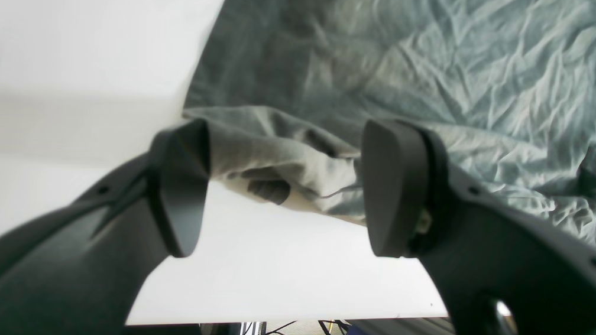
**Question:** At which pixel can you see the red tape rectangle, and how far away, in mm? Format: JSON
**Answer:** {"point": null, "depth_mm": null}

**Question:** Locate the cloth with one point. Format: JSON
**Answer:** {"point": [442, 62]}

**Question:** If you measured straight from the spot at pixel <265, 220> to the spot at pixel <299, 225> with a ruler, what would you get, in mm? Format: JSON
**Answer:** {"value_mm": 23}

**Question:** what depth is the spot at pixel <161, 313> at
Measure in mm. Format: JSON
**Answer:** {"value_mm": 167}

